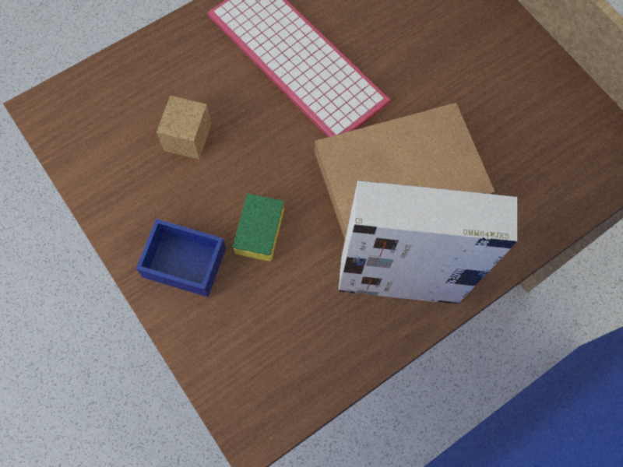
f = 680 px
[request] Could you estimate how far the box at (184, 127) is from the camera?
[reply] 1.12 meters.
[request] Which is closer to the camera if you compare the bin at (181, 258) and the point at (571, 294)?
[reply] The bin at (181, 258).
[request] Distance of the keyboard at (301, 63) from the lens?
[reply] 1.23 meters.
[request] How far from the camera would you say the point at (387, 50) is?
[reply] 1.26 meters.
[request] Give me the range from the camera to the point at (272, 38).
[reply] 1.24 meters.
